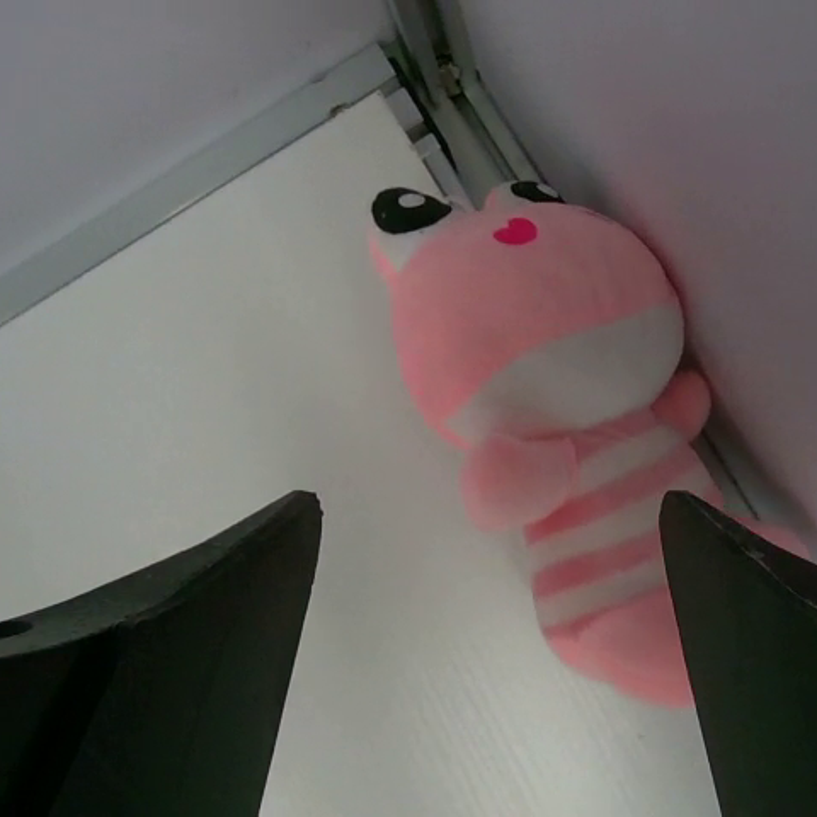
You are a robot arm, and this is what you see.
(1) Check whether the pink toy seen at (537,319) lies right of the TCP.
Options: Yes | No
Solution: Yes
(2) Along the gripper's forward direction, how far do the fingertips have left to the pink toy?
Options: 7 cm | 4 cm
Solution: 7 cm
